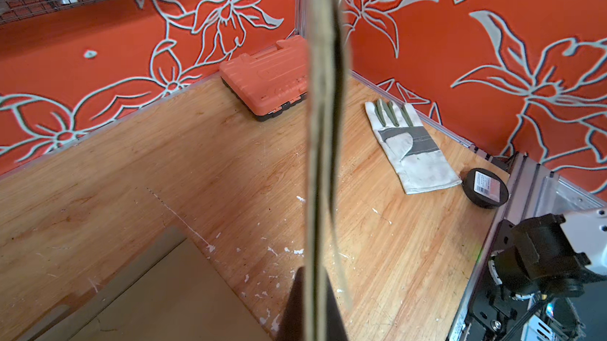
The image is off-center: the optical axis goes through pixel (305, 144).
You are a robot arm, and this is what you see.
Q: I need the 3D location of the work glove in the camera's coordinate frame (x right, y forward, z up). What is it in cm?
A: (23.9, 55.2, -4.2)
